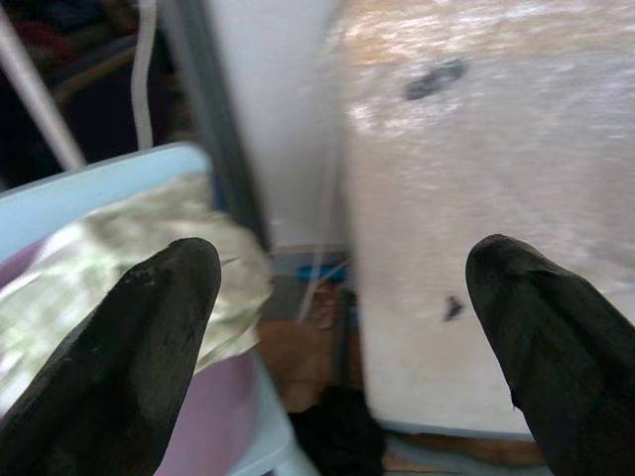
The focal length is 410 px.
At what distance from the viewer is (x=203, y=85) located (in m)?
0.922

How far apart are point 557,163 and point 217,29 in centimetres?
78.5

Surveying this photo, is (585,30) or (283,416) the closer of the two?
(585,30)

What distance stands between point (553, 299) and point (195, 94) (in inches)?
38.41

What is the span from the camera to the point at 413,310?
1.684 feet

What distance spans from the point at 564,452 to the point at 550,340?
0.019m

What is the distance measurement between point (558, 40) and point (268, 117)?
0.744m

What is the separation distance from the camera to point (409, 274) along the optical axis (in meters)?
0.491

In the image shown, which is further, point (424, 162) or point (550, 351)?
point (424, 162)

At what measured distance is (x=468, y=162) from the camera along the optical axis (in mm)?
410

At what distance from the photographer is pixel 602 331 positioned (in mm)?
62

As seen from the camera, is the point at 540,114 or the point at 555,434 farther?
the point at 540,114

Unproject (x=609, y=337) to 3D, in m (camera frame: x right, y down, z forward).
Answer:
(0.044, 0.016, 0.061)

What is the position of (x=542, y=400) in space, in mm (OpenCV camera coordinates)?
(41, 30, 74)

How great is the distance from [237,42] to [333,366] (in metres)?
0.793

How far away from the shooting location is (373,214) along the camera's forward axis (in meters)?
0.478

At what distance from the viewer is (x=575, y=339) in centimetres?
6.4

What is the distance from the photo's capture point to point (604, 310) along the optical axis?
2.57 inches

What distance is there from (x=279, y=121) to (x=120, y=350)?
0.994 meters

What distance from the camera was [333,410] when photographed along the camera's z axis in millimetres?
911

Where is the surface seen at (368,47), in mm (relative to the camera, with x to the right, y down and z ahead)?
(47, -176, 381)

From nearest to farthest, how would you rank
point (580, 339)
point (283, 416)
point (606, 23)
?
1. point (580, 339)
2. point (606, 23)
3. point (283, 416)

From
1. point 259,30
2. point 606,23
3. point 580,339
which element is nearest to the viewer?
point 580,339
